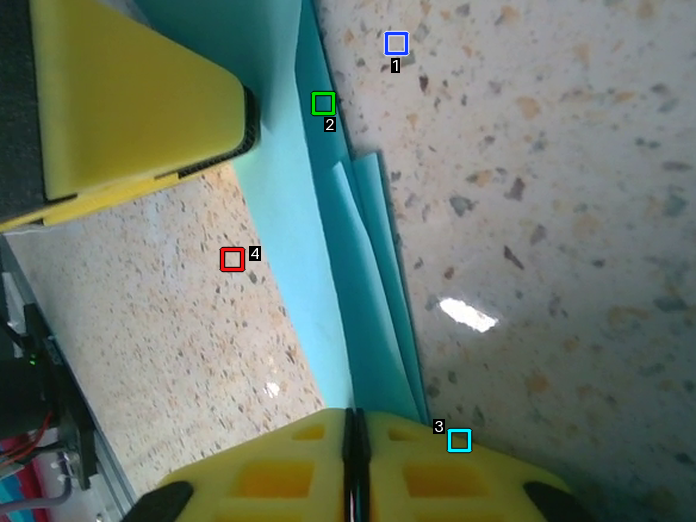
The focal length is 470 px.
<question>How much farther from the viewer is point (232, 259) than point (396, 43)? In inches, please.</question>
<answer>about 2.2 inches</answer>
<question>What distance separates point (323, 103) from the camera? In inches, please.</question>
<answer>about 3.6 inches</answer>
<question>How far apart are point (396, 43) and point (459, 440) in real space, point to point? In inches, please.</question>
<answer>about 2.6 inches</answer>
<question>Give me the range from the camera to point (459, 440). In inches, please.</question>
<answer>about 2.9 inches</answer>
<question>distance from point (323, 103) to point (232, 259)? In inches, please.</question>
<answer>about 2.4 inches</answer>
